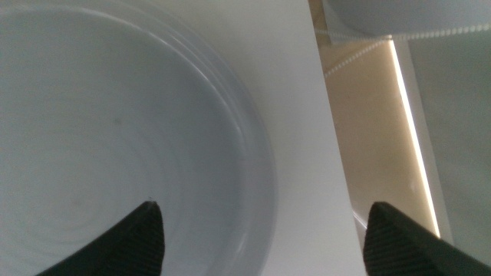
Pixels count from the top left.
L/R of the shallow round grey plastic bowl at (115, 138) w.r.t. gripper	left
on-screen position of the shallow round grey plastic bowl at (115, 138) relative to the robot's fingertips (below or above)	above
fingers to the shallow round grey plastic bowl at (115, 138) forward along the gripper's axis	5.3 cm
